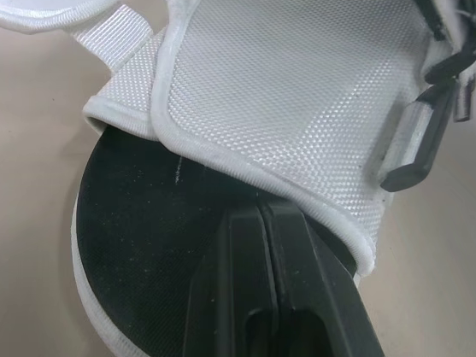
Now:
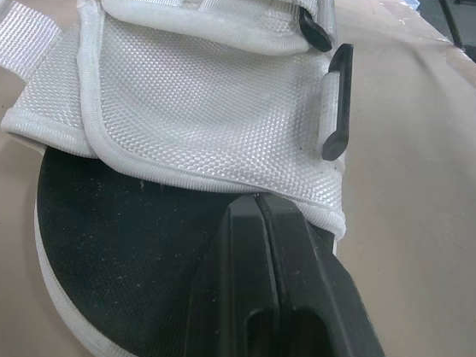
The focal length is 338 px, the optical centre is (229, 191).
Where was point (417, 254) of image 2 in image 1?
[459, 252]
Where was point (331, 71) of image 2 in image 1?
moved
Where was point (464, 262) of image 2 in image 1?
out of view
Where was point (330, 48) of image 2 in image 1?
moved
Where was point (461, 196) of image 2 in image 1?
out of view
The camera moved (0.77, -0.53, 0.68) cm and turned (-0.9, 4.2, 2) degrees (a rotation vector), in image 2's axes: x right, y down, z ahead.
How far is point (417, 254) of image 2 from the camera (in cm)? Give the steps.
In image 1: (459, 252)
Lens distortion: small
Without the rotation = (459, 252) rotated by (0.9, -4.2, -2) degrees = (426, 237)
Parallax in y = 237 - 254 = -17 px
Pixels from centre = 237 - 191 = 46 px
Depth = (focal length * move down - pixels from centre * move ahead) / parallax = (338 * (-0.53) - 46 * 0.68) / (-17) = (-179.14 - 31.28) / (-17) = -210.42 / (-17) = 12.4 cm
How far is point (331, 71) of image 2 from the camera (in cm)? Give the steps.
In image 1: it moved, so can't triangulate
Depth: about 10.5 cm
